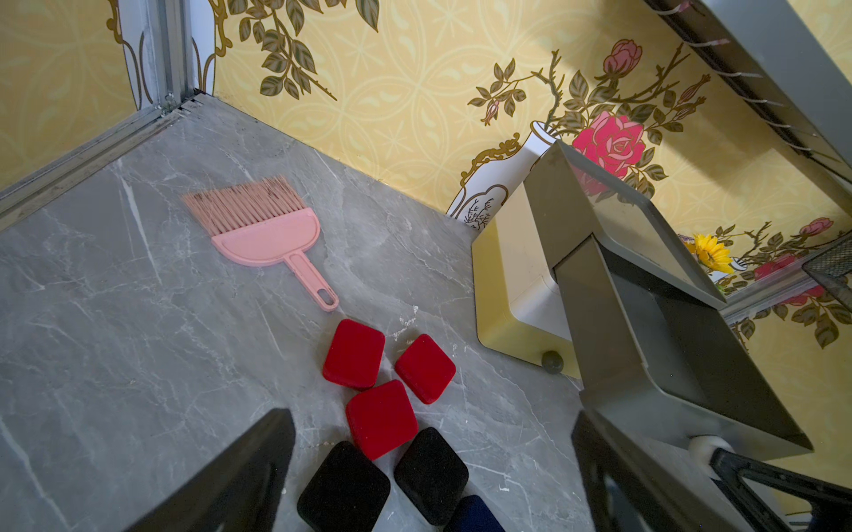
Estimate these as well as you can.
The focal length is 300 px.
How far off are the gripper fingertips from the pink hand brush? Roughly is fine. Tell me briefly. The distance separating the pink hand brush from the fingertips is 34 centimetres.
